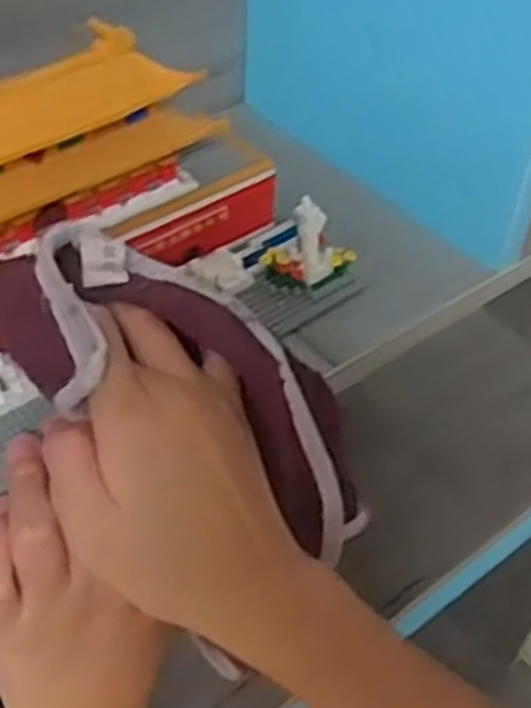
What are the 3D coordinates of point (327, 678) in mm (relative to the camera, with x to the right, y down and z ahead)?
(23, 118, 321)

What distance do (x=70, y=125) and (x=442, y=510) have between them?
555 mm

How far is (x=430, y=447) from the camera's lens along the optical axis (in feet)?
2.695

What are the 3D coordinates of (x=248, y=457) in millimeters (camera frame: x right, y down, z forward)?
(-6, 39, 337)

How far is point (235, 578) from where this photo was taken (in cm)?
31.4

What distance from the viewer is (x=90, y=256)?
334 millimetres

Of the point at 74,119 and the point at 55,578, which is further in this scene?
the point at 74,119

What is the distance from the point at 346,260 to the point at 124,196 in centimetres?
10.4

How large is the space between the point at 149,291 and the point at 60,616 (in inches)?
4.91

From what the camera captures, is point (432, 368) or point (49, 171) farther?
point (432, 368)

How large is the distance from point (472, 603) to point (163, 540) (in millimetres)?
972

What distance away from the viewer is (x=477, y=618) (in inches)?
46.47

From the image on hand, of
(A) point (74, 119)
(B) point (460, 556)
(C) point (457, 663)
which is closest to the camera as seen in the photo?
(A) point (74, 119)

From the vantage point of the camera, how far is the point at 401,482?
2.717 feet

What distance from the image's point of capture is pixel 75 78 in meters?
0.369

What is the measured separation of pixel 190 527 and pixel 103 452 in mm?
39

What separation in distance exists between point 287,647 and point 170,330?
12.3 cm

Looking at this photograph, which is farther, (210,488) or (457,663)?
(457,663)

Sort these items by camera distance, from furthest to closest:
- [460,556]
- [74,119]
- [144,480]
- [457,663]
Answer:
[457,663]
[460,556]
[74,119]
[144,480]

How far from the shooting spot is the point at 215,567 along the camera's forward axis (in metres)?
0.311

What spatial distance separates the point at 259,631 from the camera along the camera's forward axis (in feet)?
1.040

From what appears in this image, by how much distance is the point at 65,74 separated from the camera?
367 millimetres

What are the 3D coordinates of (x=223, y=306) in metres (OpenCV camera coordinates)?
(-0.016, -0.018, 0.348)
